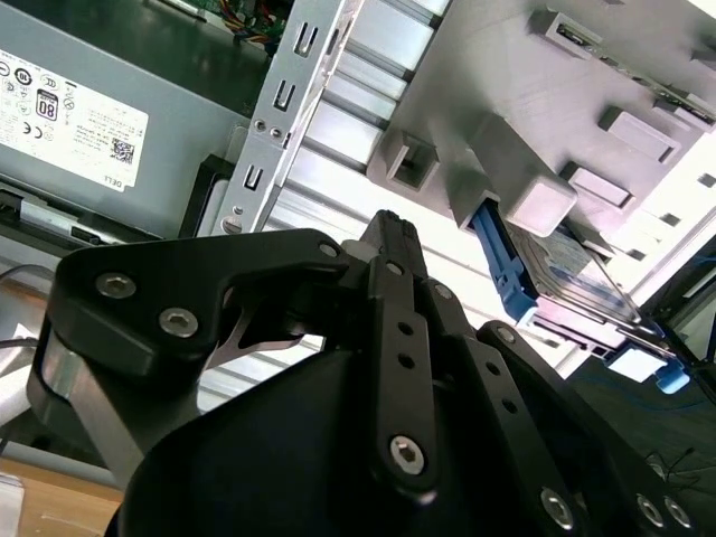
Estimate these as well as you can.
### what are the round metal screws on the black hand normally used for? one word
fastening

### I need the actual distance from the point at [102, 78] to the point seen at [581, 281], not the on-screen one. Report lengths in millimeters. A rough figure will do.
A string stretched from the point at [102, 78] to the point seen at [581, 281] would measure 279 mm.

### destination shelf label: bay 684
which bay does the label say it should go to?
it should go to bay 684.

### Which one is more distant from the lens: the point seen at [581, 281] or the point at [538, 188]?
Of the point seen at [581, 281] and the point at [538, 188], the one farther from the camera is the point seen at [581, 281].

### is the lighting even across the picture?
no, some of the metal in the middle and right is very bright while other areas are dark.

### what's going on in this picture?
a black multi-fingered robot hand is reaching over open metal computer equipment, with a part with blue plastic pieces on the right.

